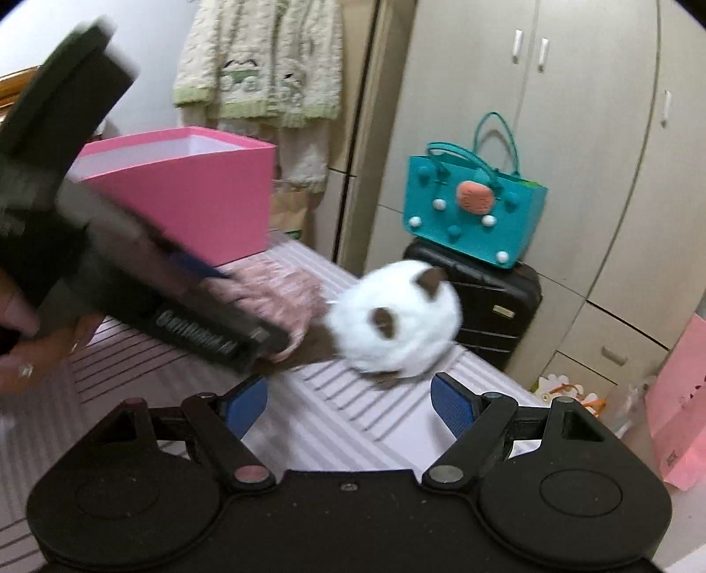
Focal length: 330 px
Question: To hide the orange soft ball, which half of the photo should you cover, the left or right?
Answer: right

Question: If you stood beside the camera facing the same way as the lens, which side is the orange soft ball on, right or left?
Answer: right

